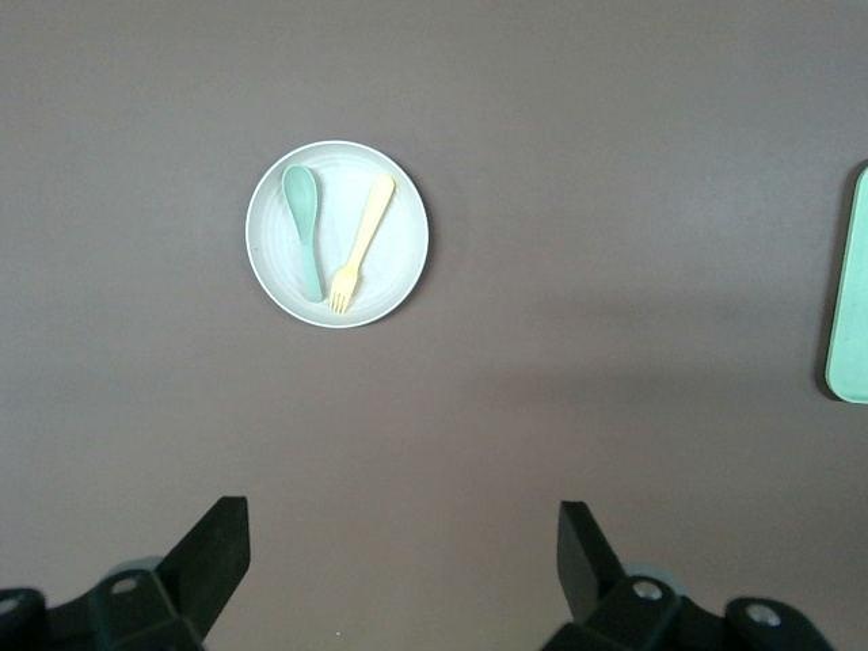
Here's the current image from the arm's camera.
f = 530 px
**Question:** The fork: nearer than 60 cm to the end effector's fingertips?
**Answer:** Yes.

